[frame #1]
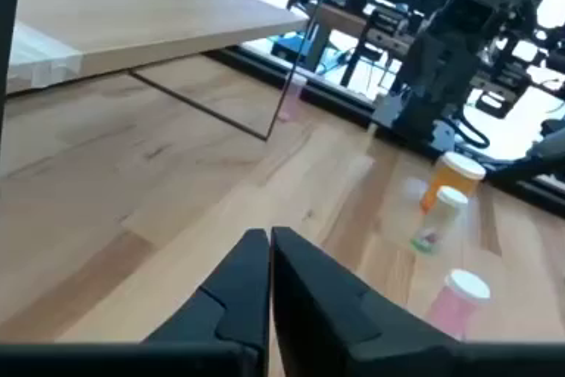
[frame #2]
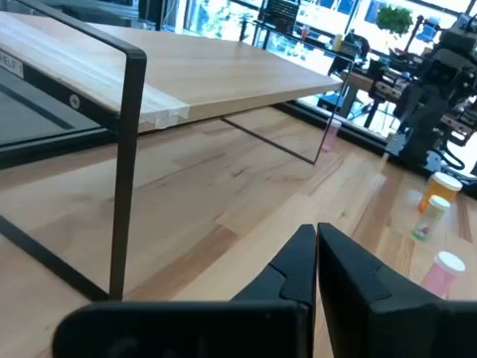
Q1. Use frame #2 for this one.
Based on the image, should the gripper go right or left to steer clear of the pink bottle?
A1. left

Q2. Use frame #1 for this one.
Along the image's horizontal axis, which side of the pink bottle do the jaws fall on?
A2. left

